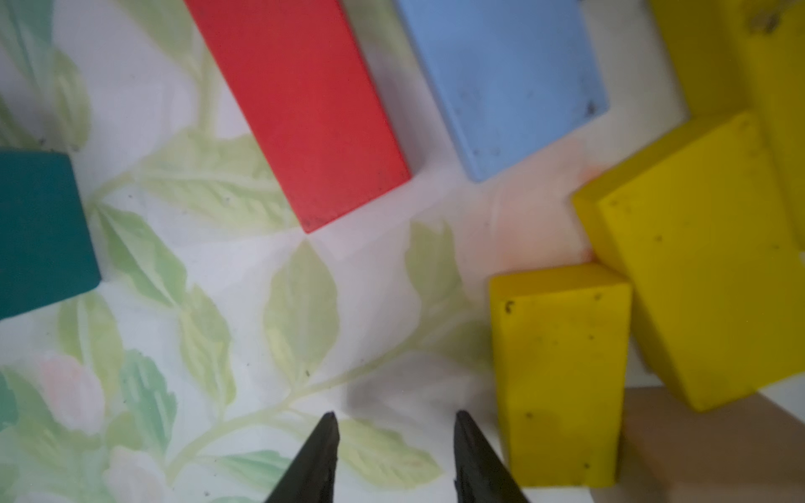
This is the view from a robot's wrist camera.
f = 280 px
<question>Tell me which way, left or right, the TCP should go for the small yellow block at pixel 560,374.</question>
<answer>Right</answer>
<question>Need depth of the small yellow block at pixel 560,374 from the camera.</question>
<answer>About 7.2 centimetres</answer>
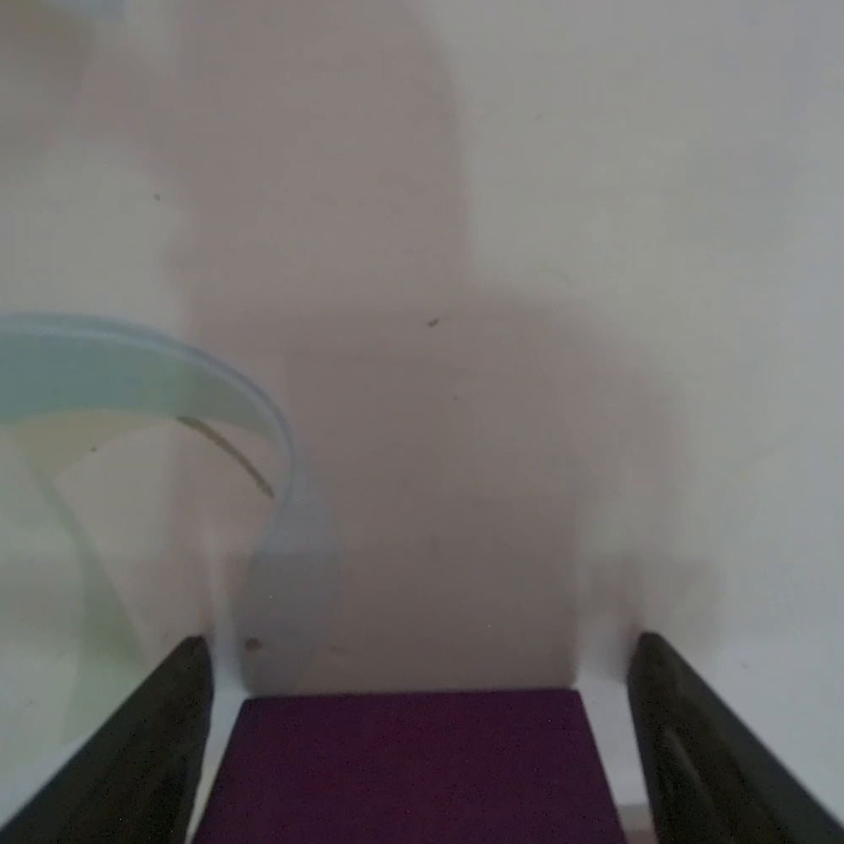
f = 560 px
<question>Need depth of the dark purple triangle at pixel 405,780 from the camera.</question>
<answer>About 8.2 centimetres</answer>
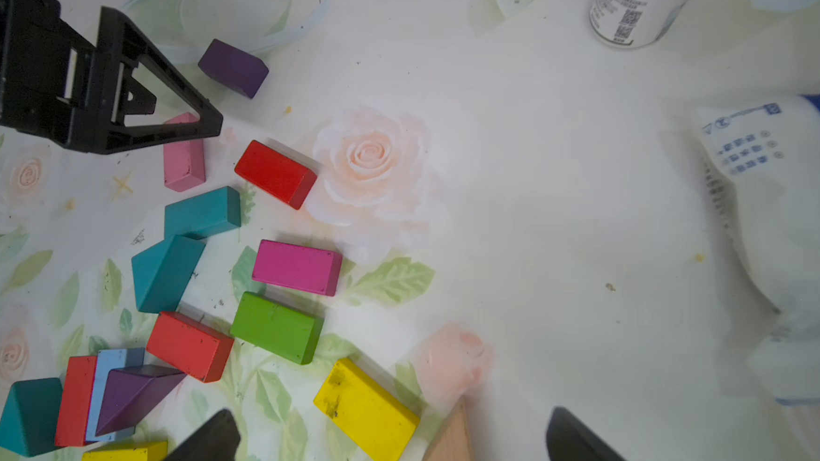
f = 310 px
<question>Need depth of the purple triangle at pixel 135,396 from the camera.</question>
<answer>About 21.5 centimetres</answer>
